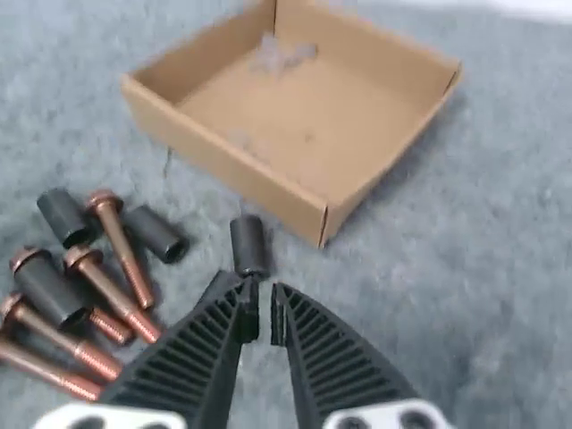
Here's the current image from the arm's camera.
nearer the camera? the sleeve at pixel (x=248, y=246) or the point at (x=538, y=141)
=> The sleeve at pixel (x=248, y=246) is closest.
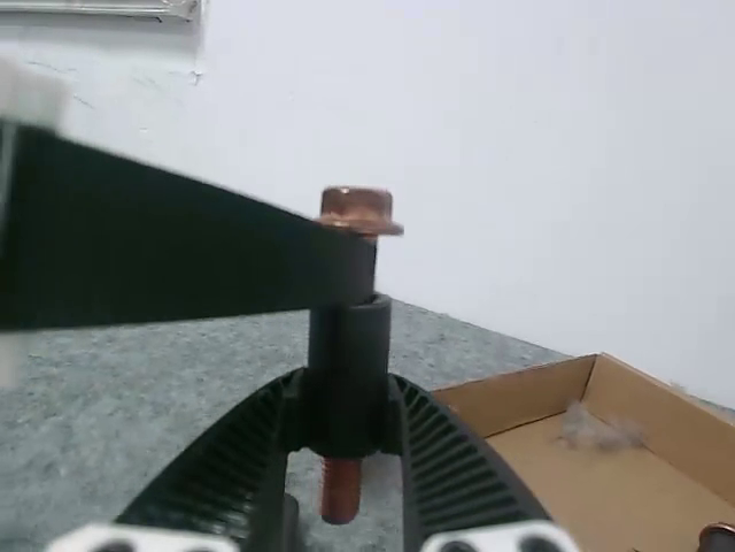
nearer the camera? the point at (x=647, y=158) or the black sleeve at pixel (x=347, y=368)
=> The black sleeve at pixel (x=347, y=368) is closest.
